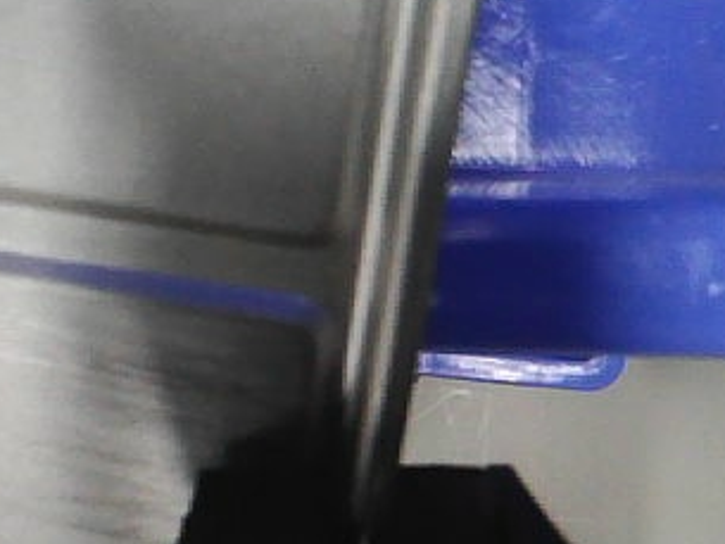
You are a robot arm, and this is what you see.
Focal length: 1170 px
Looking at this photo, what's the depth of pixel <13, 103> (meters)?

0.114

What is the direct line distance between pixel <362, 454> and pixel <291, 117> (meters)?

0.032

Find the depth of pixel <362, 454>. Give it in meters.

0.110

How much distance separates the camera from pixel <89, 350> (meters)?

0.114

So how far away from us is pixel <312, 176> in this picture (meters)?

0.113

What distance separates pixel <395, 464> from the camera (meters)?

0.108

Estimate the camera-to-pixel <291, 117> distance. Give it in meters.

0.111

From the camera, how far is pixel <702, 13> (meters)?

0.296

